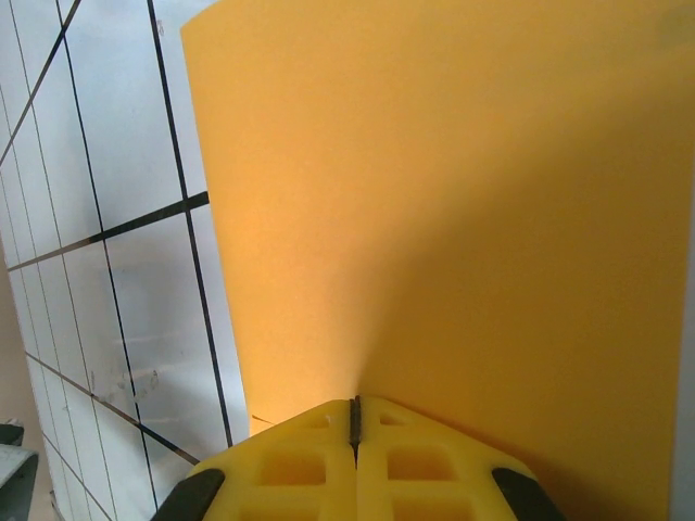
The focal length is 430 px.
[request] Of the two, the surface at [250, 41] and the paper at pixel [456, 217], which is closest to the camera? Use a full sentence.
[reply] Weighing the surface at [250, 41] against the paper at pixel [456, 217] for camera distance, the nearer is the paper at pixel [456, 217].
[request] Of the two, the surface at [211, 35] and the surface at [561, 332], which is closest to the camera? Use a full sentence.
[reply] Weighing the surface at [211, 35] against the surface at [561, 332] for camera distance, the nearer is the surface at [561, 332].
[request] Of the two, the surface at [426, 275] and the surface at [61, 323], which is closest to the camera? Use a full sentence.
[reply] Weighing the surface at [426, 275] against the surface at [61, 323] for camera distance, the nearer is the surface at [426, 275].
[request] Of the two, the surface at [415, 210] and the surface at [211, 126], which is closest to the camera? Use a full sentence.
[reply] Weighing the surface at [415, 210] against the surface at [211, 126] for camera distance, the nearer is the surface at [415, 210].
